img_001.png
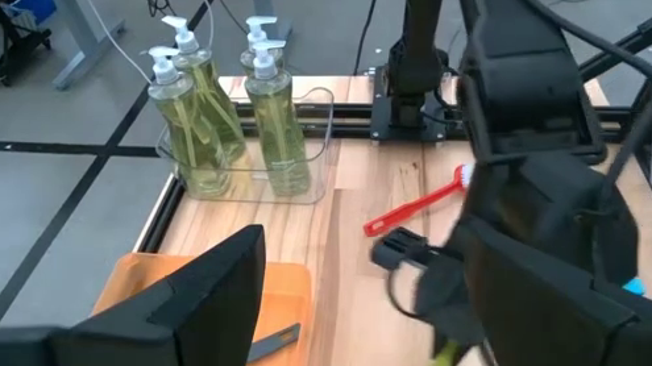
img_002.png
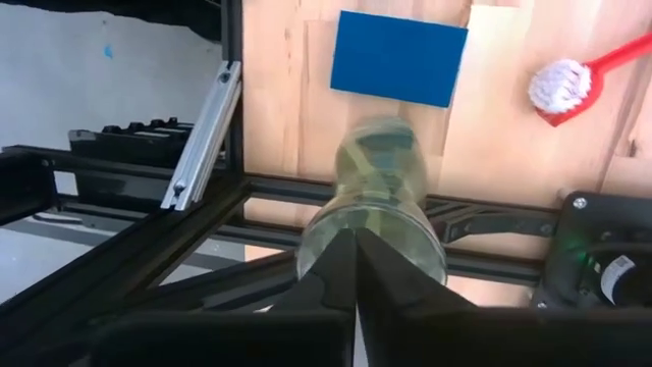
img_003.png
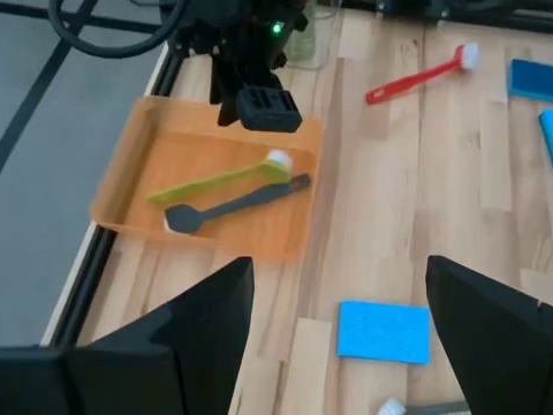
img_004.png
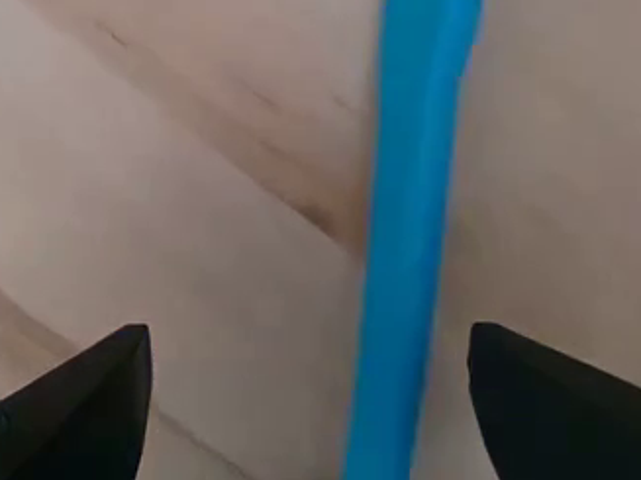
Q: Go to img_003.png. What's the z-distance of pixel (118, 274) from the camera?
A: 48 centimetres
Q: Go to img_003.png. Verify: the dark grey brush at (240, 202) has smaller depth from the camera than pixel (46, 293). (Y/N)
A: Y
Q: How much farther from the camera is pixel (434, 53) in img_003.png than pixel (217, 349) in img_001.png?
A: 53 centimetres
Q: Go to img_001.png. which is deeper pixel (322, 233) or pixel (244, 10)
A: pixel (244, 10)
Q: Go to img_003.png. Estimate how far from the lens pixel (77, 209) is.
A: 148 centimetres
